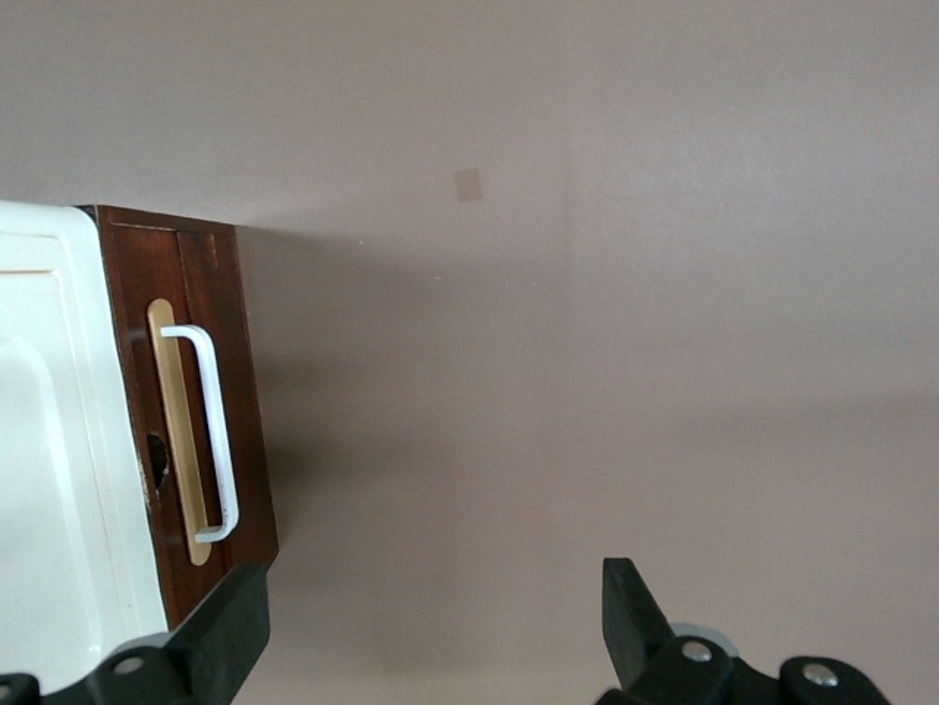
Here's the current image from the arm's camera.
- the white loop handle seen at (219, 435) side relative to gripper (left/right): left
- the white loop handle seen at (219, 435) camera distance: 0.450 m
